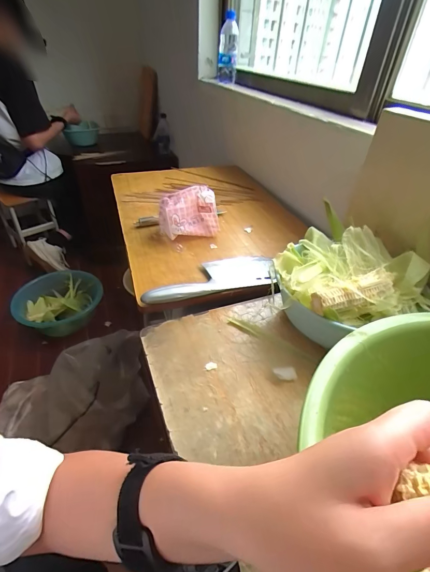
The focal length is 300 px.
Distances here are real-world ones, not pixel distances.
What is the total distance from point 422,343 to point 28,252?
46.84 inches

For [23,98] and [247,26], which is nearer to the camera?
[247,26]

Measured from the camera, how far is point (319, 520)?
0.12 m

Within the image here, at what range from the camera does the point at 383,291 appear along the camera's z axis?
0.35 m

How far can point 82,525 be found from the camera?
228 mm

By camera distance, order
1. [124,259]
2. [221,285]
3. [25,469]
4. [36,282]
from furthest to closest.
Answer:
[124,259] > [36,282] > [221,285] > [25,469]

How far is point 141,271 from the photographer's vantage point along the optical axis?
1.584ft

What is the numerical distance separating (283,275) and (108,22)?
59.6cm

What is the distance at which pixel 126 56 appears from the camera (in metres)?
0.74

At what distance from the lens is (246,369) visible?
1.249ft

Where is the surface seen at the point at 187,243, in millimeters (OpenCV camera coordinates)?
(-50, -76, 549)

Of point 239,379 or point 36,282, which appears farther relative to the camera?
point 36,282

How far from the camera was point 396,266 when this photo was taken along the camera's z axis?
38.9cm

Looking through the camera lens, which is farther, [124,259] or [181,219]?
[124,259]

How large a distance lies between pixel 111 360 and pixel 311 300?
0.78 meters

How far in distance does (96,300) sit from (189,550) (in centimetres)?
104.7

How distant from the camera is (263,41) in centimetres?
76.0

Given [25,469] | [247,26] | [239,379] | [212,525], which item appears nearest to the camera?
[212,525]

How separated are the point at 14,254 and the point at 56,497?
1.14 m

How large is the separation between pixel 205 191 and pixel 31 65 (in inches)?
26.25

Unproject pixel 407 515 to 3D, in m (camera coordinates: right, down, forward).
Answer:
(0.076, 0.091, 0.120)

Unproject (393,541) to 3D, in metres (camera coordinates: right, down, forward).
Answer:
(0.067, 0.096, 0.114)

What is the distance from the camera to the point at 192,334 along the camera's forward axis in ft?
1.39
